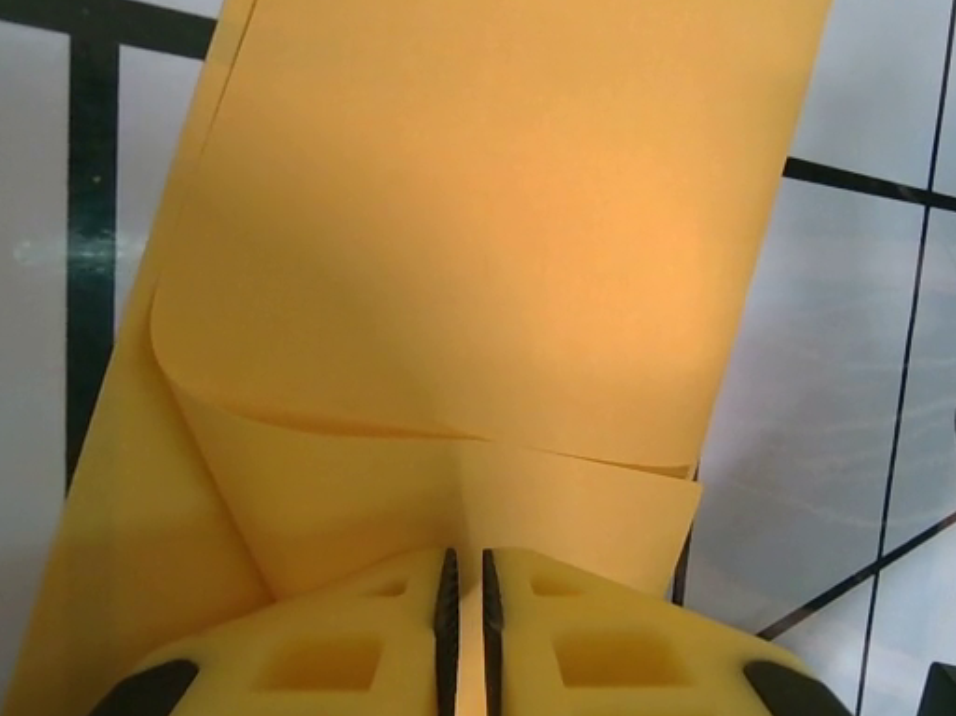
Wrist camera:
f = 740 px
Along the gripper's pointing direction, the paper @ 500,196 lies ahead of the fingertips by 2.2 centimeters.
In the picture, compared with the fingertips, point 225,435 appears higher.
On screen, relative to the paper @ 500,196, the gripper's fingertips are lower.
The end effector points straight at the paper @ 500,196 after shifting 0.4 centimeters to the right and 4.4 centimeters up.
